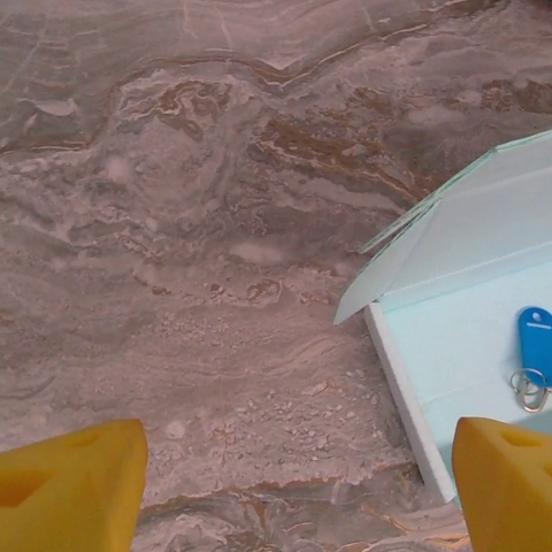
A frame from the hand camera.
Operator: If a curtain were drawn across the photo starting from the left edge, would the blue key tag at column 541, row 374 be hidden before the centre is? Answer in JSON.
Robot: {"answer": "no"}
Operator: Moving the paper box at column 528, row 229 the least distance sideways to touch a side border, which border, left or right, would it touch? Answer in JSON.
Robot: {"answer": "right"}
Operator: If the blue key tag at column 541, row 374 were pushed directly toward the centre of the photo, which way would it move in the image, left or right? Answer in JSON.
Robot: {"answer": "left"}
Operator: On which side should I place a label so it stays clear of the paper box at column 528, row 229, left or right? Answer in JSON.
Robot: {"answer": "left"}
